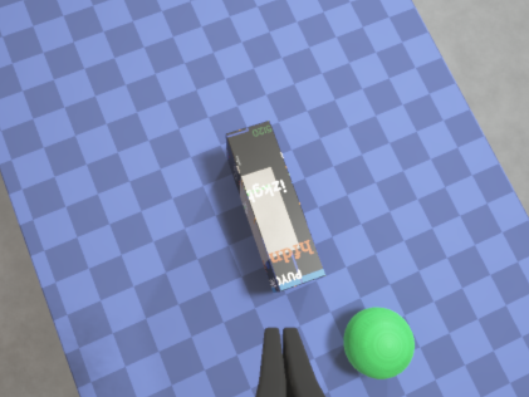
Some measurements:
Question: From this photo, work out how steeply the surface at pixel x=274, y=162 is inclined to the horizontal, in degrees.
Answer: 0

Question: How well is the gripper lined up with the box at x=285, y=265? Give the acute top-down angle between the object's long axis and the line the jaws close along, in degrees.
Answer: 72

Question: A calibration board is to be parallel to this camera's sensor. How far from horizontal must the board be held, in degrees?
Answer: 12

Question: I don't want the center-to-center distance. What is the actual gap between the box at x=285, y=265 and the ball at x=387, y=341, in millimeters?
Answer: 52

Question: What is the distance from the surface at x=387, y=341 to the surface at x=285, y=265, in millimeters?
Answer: 115

